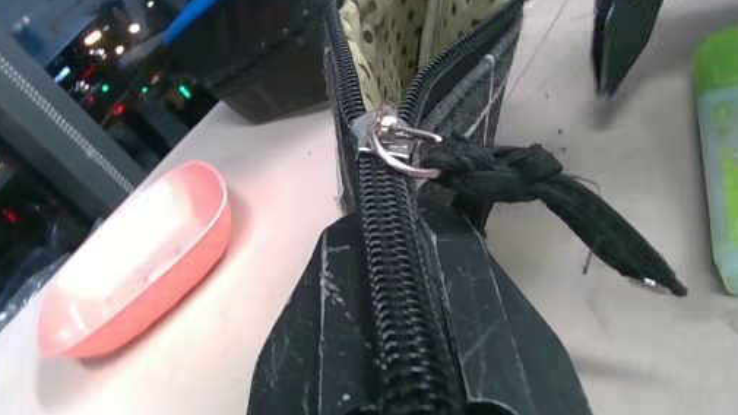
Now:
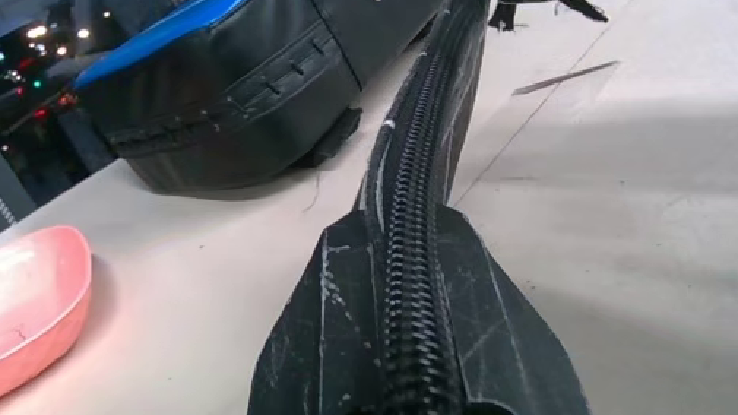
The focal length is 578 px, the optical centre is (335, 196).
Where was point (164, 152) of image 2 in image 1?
[257, 81]
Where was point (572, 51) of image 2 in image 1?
out of view
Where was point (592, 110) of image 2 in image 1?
out of view
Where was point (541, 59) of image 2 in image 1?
out of view
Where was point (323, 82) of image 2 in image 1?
out of view
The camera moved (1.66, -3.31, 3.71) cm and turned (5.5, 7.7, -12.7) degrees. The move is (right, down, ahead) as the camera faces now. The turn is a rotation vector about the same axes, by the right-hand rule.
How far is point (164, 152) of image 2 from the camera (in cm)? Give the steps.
In image 1: (257, 81)
Lens distortion: small
Corrected for the turn = (257, 81) rotated by (-5.5, -7.7, 12.7) degrees = (200, 112)
Shift in y = 112 - 152 = -40 px
Pixels from centre = 112 - 196 = -84 px
Depth = (focal length * move down - pixels from centre * move ahead) / shift = (578 * (-3.31) - (-84) * 3.71) / (-40) = (-1913.18 - (-311.64)) / (-40) = -1601.54 / (-40) = 40.0 cm
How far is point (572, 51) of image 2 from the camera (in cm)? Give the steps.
In image 1: out of view, so can't triangulate
Depth ~ 41.0 cm
